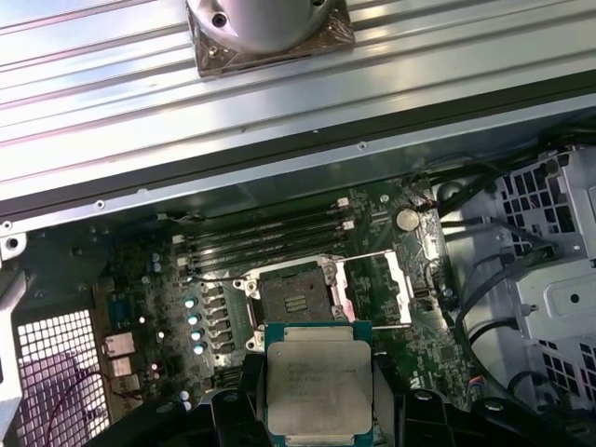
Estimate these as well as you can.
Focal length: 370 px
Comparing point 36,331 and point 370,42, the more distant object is point 370,42.
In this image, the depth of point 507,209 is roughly 13.1 inches.
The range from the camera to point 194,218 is 13.1 inches.
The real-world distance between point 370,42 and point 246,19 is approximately 5.1 inches.
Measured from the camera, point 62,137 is 14.4 inches away.
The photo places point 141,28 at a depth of 14.9 inches.
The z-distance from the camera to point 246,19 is 12.7 inches.
